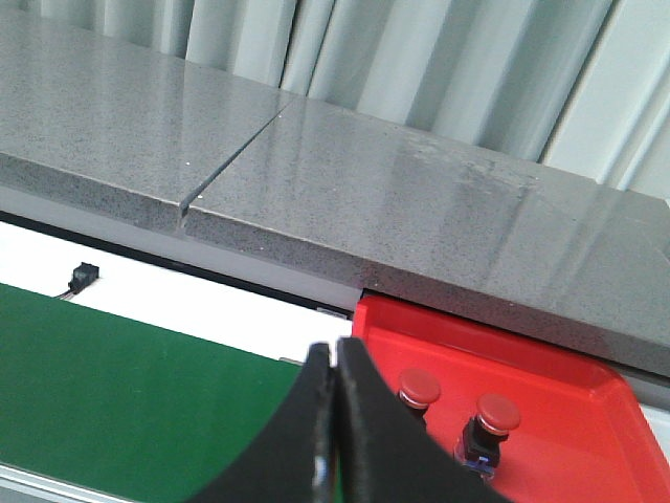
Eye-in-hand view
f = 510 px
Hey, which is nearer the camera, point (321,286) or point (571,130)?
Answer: point (321,286)
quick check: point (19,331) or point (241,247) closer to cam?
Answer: point (19,331)
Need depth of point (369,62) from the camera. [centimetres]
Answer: 112.0
